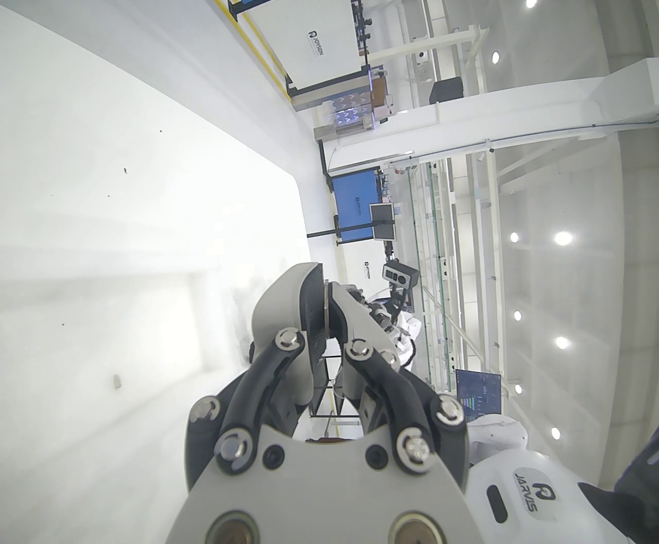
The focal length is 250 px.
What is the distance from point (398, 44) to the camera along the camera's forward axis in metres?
3.808

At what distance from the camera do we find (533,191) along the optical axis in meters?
3.653

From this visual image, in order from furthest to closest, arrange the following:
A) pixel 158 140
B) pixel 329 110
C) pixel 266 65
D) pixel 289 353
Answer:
1. pixel 329 110
2. pixel 266 65
3. pixel 158 140
4. pixel 289 353

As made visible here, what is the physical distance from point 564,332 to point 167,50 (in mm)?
5373

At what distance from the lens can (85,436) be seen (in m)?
0.181

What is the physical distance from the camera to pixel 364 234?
404.0 centimetres

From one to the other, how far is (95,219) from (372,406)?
28.1 centimetres

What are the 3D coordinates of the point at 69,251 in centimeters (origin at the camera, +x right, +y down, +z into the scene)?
(-20.9, -2.3, 19.2)

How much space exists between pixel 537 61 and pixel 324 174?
336.8 centimetres

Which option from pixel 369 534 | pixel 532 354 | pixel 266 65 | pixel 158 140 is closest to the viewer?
pixel 369 534

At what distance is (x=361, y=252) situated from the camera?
4.410m

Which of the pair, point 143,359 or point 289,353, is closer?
point 289,353

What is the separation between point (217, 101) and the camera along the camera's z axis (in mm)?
1661

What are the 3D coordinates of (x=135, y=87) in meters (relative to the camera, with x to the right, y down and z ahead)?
(-0.218, -0.226, 0.268)

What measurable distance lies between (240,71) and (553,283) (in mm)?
4812

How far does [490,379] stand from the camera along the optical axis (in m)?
2.750

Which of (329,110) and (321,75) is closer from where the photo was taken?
(321,75)

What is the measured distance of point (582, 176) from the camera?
9.475 feet

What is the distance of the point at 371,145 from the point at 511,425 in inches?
155.52

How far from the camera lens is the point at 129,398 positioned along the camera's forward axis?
0.722 ft

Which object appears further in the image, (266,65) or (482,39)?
(482,39)

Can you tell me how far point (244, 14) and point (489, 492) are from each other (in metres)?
3.465

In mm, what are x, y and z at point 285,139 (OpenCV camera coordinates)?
(-415, -1609, 2796)
